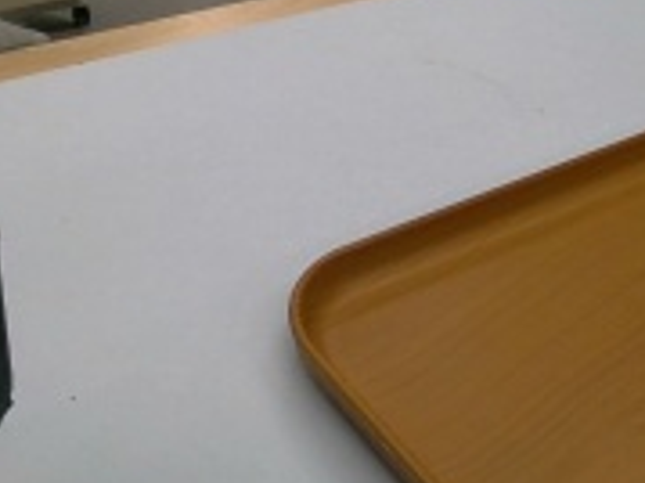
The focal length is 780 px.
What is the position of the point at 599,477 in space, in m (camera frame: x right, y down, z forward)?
(0.064, 0.054, 0.187)

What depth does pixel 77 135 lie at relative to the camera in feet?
1.087

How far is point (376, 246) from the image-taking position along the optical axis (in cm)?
24.5

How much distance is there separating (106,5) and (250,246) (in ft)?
6.455

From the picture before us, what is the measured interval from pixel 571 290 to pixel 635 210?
0.179 feet

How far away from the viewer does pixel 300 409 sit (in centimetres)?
20.7

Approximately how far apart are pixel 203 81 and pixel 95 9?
184.3 cm

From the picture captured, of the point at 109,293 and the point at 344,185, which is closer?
the point at 109,293

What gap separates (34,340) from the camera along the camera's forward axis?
0.226 metres

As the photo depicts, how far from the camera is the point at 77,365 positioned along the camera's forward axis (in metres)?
0.218

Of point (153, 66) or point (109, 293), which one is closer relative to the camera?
point (109, 293)

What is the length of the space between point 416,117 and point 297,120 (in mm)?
52

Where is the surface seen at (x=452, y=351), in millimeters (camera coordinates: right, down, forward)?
(36, 30, 221)

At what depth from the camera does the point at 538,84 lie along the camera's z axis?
0.370m

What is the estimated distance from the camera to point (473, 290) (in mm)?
243

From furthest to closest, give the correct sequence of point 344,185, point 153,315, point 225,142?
point 225,142, point 344,185, point 153,315

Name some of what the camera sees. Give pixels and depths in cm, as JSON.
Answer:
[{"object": "wooden tray", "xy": [589, 373], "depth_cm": 21.5}, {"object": "white table", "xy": [192, 156], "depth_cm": 31.6}]

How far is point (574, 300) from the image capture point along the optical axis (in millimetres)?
239
